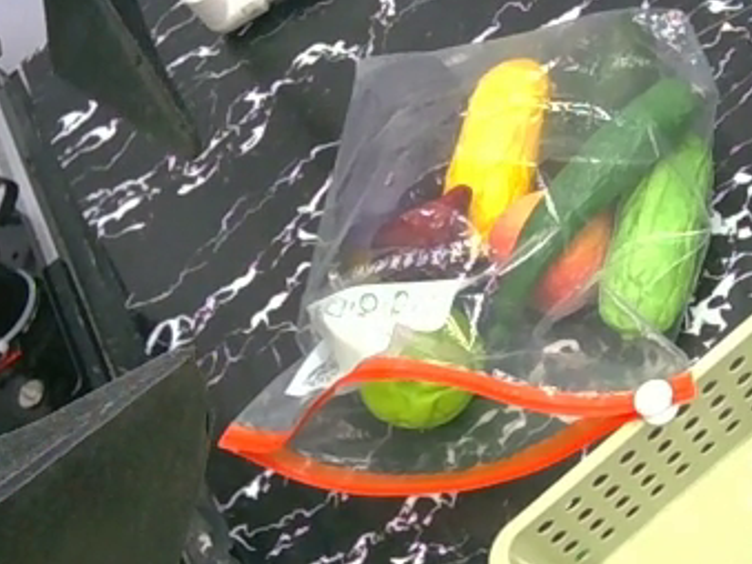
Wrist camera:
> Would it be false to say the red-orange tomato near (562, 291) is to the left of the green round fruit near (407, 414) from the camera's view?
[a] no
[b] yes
b
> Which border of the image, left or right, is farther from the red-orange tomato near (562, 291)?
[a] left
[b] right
a
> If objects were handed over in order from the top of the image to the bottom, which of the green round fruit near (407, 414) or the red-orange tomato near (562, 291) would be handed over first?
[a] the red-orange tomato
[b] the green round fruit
a
